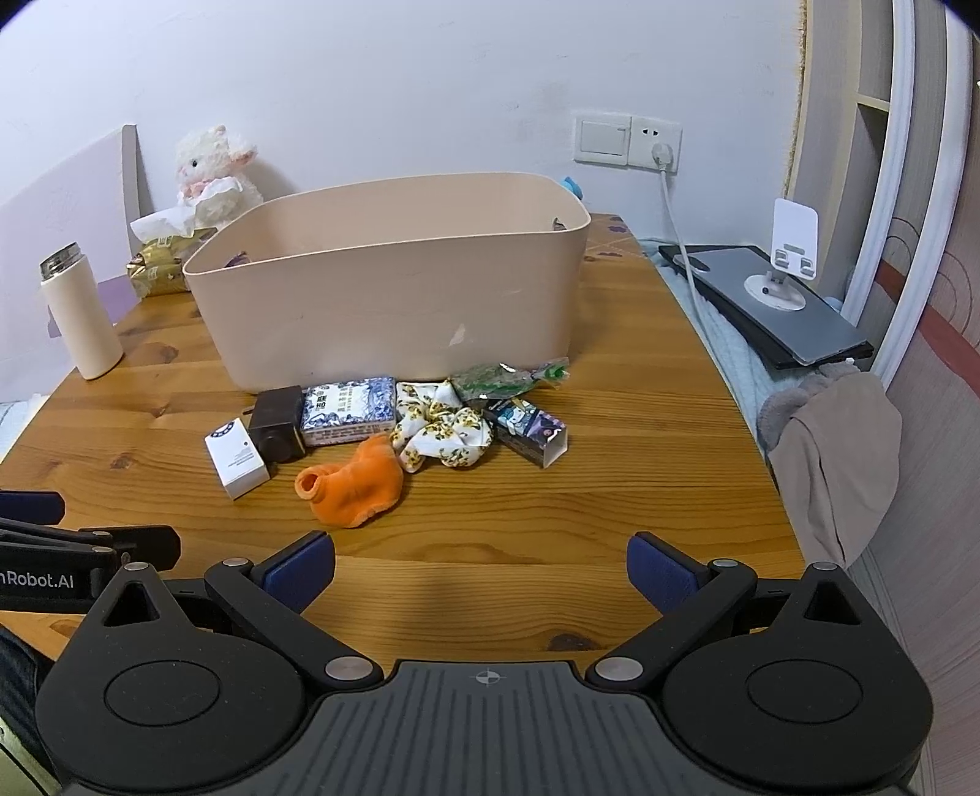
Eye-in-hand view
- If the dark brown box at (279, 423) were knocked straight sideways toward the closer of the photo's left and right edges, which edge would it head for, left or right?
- left
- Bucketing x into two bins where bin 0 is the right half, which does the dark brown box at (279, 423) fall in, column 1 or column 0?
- column 1
